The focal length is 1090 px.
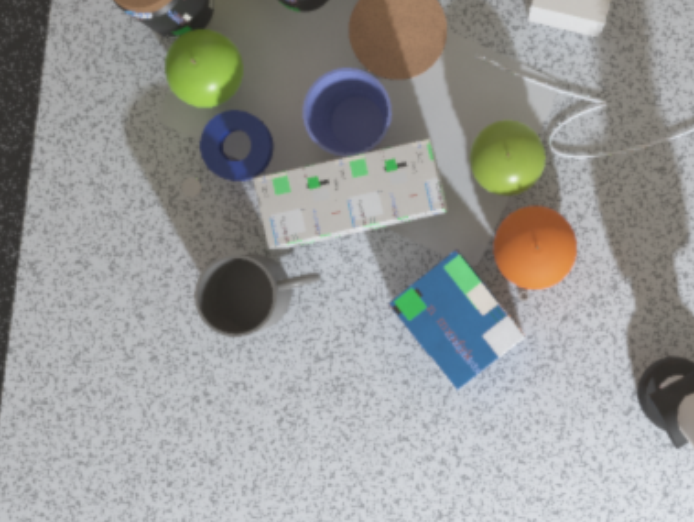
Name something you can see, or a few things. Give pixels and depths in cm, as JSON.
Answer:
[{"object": "mug", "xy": [246, 293], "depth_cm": 110.1}]

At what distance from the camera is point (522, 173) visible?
100.6 cm

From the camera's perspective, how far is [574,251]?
1.010m

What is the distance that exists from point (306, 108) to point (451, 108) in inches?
6.10

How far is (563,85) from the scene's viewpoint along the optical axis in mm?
1062

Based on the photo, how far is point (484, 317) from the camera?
3.364 ft

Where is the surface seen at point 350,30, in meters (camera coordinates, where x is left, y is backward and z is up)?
(-0.004, -1.083, 0.229)

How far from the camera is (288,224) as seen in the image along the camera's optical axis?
1.003m

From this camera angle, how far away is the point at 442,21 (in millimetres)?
1071

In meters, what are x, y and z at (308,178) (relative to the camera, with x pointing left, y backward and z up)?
(0.034, -1.000, 0.075)

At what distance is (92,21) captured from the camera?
1121 mm

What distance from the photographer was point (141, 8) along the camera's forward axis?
38.55 inches
